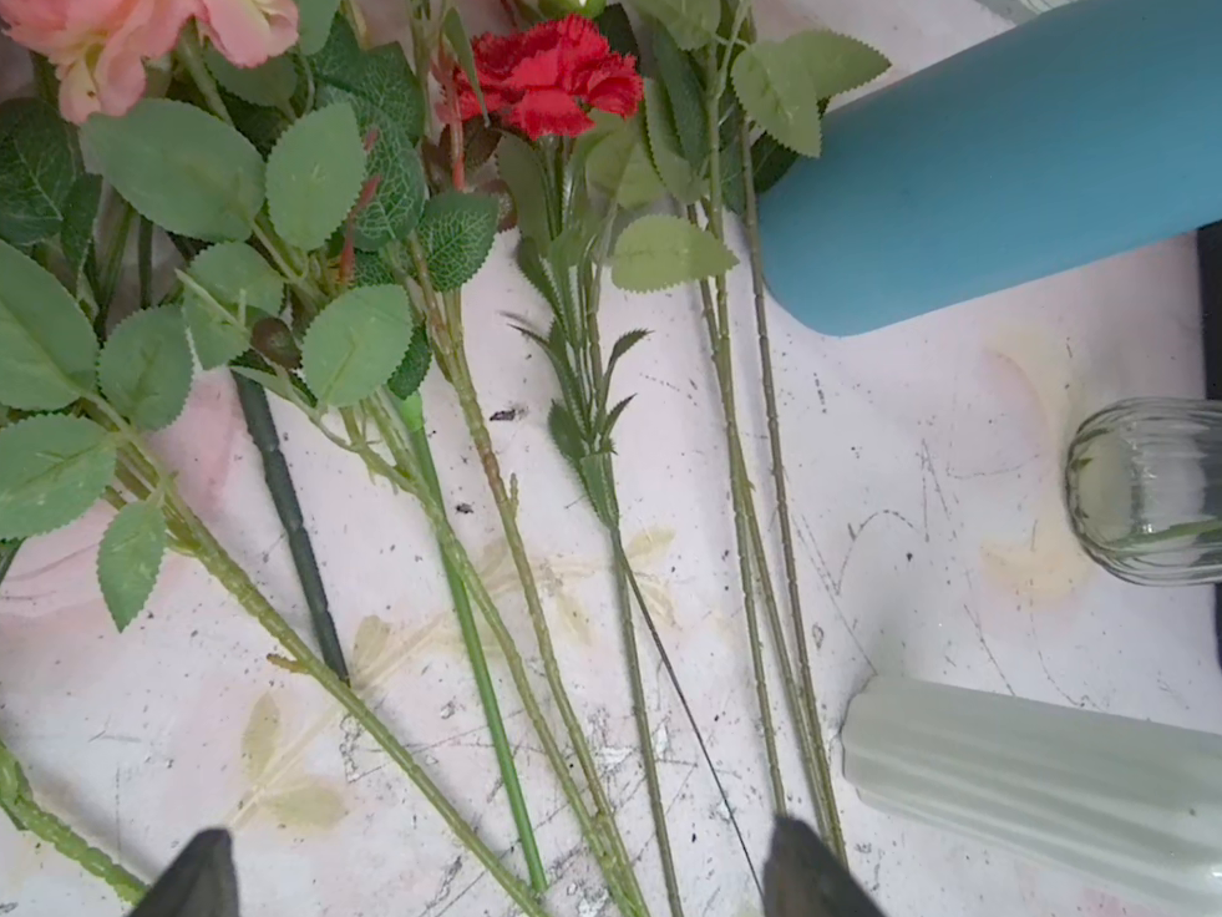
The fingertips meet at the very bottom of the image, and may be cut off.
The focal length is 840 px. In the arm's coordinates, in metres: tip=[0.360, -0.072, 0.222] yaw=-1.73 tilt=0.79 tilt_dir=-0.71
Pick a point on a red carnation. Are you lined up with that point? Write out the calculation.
Red carnation: pixel (547, 74)
Going straight down, the gripper lands at: (208, 673)
Gap right in the picture ≈ 0.089 m
Gap up in the picture ≈ 0.188 m
Picture right, in the arm's axes = (cos(yaw), sin(yaw)) = (cos(-1.73), sin(-1.73)) = (-0.159, -0.987)
Picture up, in the arm's axes = (-sin(yaw), cos(yaw)) = (0.987, -0.159)
Move = gap right * picture right + gap up * picture up = 0.089 * (-0.159, -0.987) + 0.188 * (0.987, -0.159) = (0.171, -0.118) m
New position = tip + move = (0.360, -0.072) + (0.171, -0.118) = (0.531, -0.190) m
Length of the move = sqrt(0.171^2 + (-0.118)^2) = 0.208 m
Lined up (within 0.02 m)? 0.208 >= 0.02, so no
